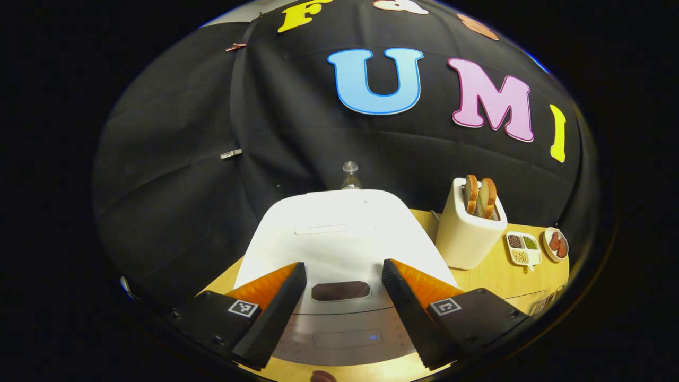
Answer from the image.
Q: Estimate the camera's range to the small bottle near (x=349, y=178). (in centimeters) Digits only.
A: 43.1
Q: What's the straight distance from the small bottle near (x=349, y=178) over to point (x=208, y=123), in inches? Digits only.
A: 27.0
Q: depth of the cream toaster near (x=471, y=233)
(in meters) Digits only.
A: 0.231
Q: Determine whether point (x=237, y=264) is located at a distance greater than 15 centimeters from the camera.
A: Yes
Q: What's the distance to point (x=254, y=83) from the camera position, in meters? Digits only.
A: 0.516
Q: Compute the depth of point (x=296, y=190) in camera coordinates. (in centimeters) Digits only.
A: 73.5
